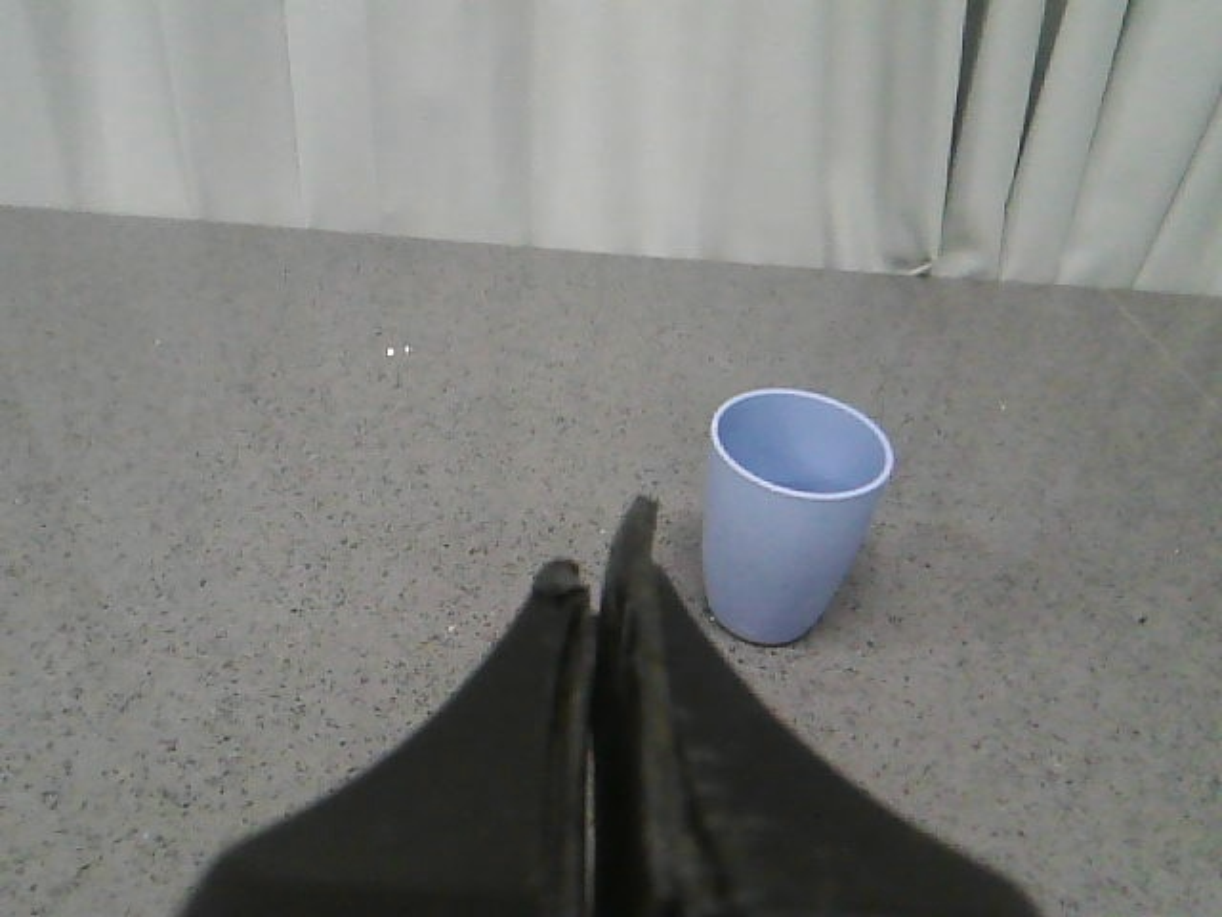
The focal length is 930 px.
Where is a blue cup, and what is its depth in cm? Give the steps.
Location: (799, 463)
Endpoints: (785, 641), (806, 392)
Size in the image = sqrt((806 - 785)^2 + (641 - 392)^2) = 250 px
True size ≈ 11.8 cm
Depth = focal length * true size / size in the image = 930 * 11.8 / 250 = 43.9 cm
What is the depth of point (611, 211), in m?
0.771
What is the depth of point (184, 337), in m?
0.631
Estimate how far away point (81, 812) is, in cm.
35.4
